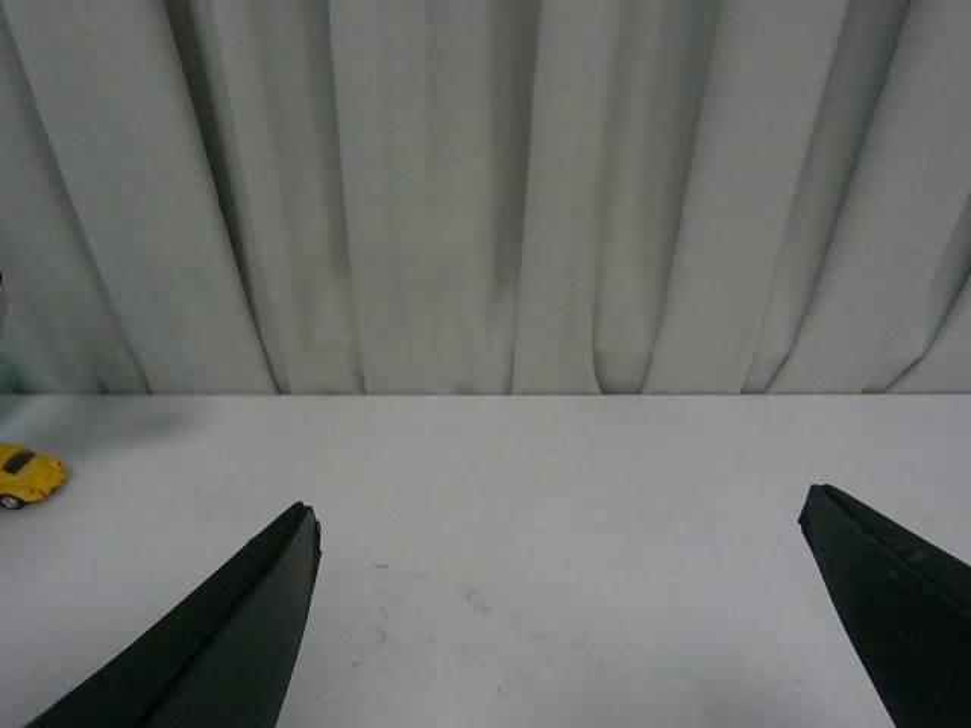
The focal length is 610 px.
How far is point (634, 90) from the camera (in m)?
0.433
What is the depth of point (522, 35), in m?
0.417
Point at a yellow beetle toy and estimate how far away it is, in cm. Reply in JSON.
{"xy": [29, 472], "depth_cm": 46.7}
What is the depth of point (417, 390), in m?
0.606
